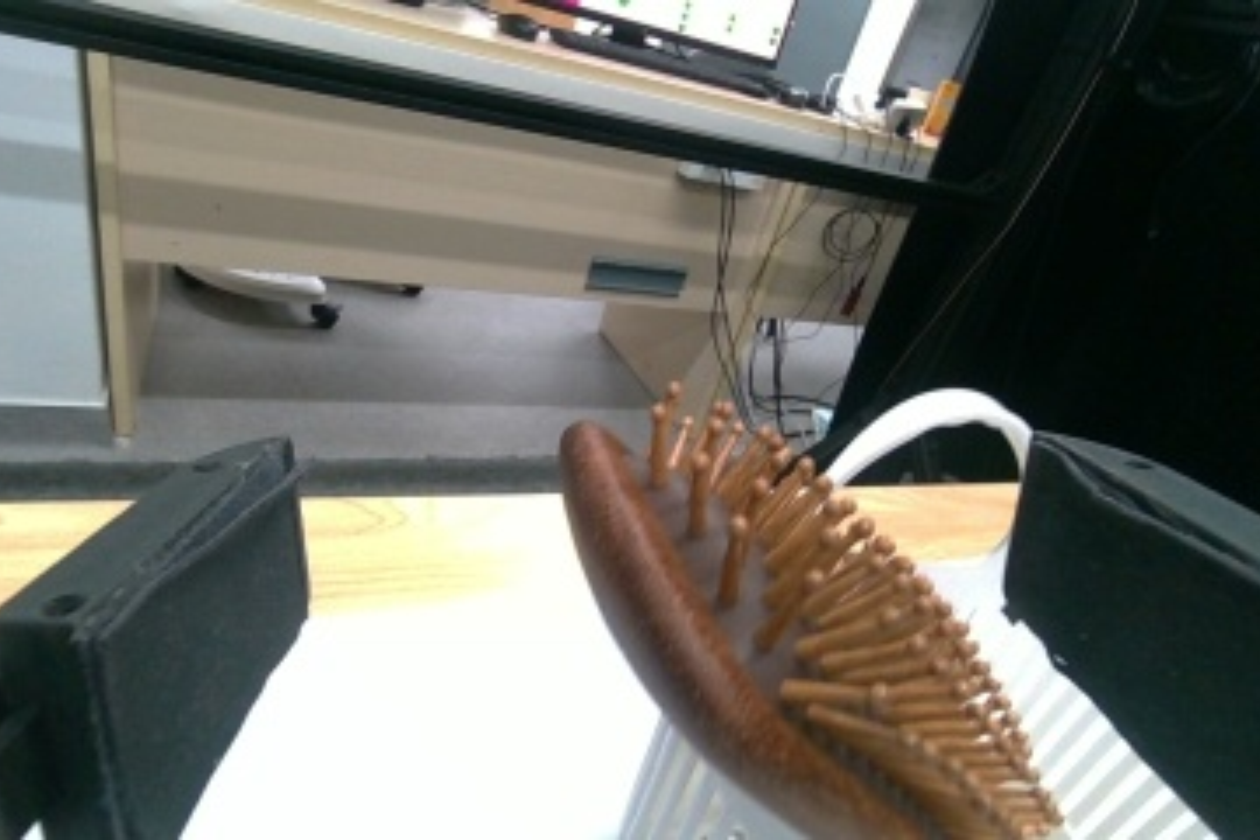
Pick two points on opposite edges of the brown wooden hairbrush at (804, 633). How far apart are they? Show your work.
Actual span ≈ 3.5 cm
Endpoints: (691, 738), (895, 551)
Apparent span = √((895 - 691)² + (738 - 551)²) = 277 px
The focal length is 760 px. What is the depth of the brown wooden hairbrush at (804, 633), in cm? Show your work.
Distance from the camera = focal length × actual span / apparent span = 760 × 3.5 / 277 = 9.6 cm
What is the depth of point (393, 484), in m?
1.367
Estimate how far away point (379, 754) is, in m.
0.243
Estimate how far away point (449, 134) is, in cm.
119.6
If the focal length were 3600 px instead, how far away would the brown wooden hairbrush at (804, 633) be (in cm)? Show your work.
Distance from the camera = focal length × actual span / apparent span = 3600 × 3.5 / 277 = 45.5 cm
